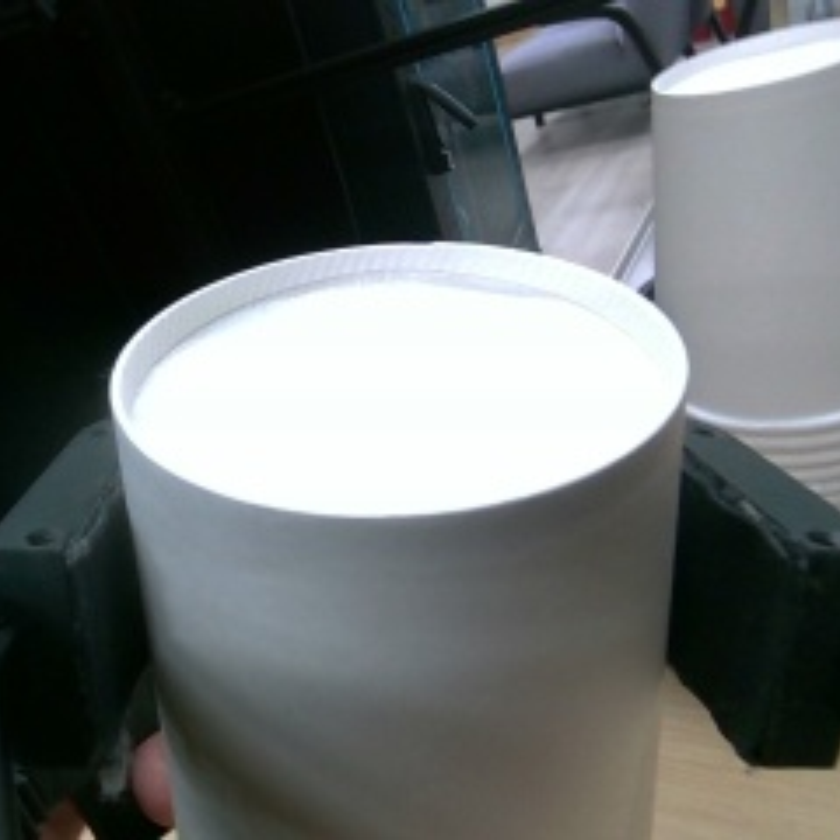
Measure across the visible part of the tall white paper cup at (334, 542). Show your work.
Physical size: about 5.2 cm
Opposite edges: (138, 542), (670, 542)
Size in pixels = 670 - 138 = 532 px
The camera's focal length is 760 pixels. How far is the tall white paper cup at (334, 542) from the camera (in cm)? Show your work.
Distance from the camera = focal length * physical size / size in pixels = 760 * 5.2 / 532 = 7.4 cm
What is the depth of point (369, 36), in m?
1.278
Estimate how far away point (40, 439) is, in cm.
138.9
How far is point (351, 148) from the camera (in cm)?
141.3
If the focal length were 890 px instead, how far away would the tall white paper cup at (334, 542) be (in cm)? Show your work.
Distance from the camera = focal length * physical size / size in pixels = 890 * 5.2 / 532 = 8.7 cm
